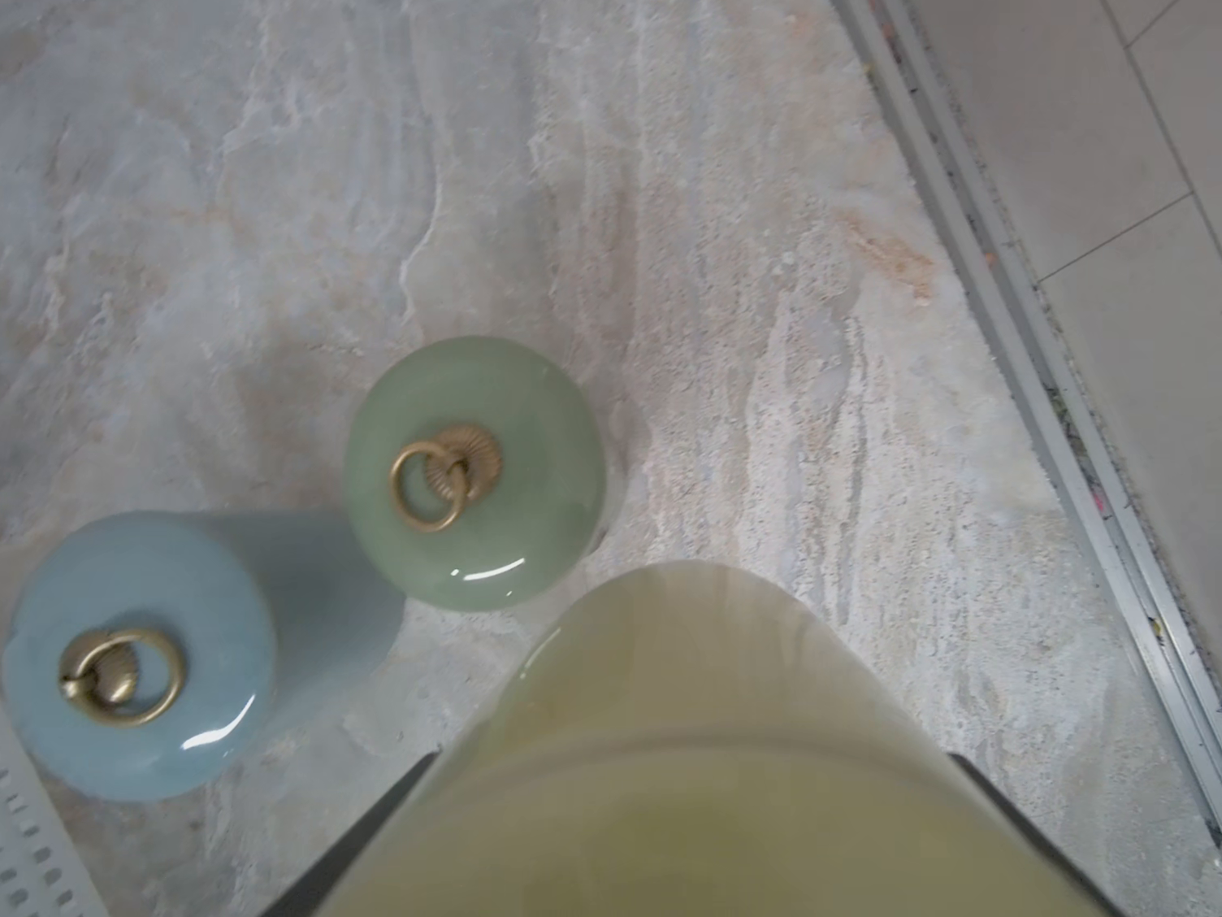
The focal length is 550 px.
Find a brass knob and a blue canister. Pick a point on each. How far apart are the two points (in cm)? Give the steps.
Brass knob: at (97, 670), depth: about 15.3 cm
Blue canister: at (195, 626), depth: about 15.8 cm
Gap in the image plane: about 2.6 cm
Depth gap = 15.8 - 15.3 = 0.5 cm
Distance = sqrt(gap in the image plane^2 + depth gap^2) = sqrt(2.6^2 + 0.5^2) = 2.6 cm
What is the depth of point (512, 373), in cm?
16.5
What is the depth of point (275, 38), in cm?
26.4
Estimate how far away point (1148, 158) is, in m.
0.235
